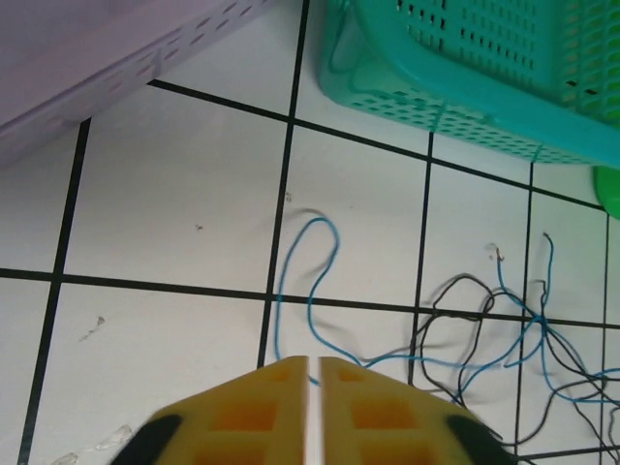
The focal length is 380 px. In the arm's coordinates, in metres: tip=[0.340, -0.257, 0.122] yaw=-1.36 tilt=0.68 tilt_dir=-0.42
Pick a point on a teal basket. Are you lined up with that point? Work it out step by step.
Teal basket: pixel (521, 73)
Going straight down, the gripper lands at: (217, 315)
Offset right in the picture ≈ 0.225 m
Offset up in the picture ≈ 0.171 m
Picture right, in the arm's axes = (cos(yaw), sin(yaw)) = (cos(-1.36), sin(-1.36)) = (0.209, -0.978)
Picture up, in the arm's axes = (-sin(yaw), cos(yaw)) = (0.978, 0.209)
Move = offset right × picture right + offset up × picture up = 0.225 × (0.209, -0.978) + 0.171 × (0.978, 0.209) = (0.214, -0.184) m
New position = tip + move = (0.340, -0.257) + (0.214, -0.184) = (0.554, -0.441) m
Length of the move = √(0.214² + (-0.184)²) = 0.282 m
Lined up (within 0.02 m)? 0.282 ≥ 0.02, so no
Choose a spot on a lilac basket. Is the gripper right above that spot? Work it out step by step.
Lilac basket: pixel (74, 55)
Going straight down, the gripper lands at: (217, 315)
Offset right in the picture ≈ -0.058 m
Offset up in the picture ≈ 0.084 m
Picture right, in the arm's axes = (cos(yaw), sin(yaw)) = (cos(-1.36), sin(-1.36)) = (0.209, -0.978)
Picture up, in the arm's axes = (-sin(yaw), cos(yaw)) = (0.978, 0.209)
Move = offset right × picture right + offset up × picture up = -0.058 × (0.209, -0.978) + 0.084 × (0.978, 0.209) = (0.070, 0.074) m
New position = tip + move = (0.340, -0.257) + (0.070, 0.074) = (0.410, -0.183) m
Length of the move = √(0.070² + 0.074²) = 0.102 m
Lined up (within 0.02 m)? 0.102 ≥ 0.02, so no
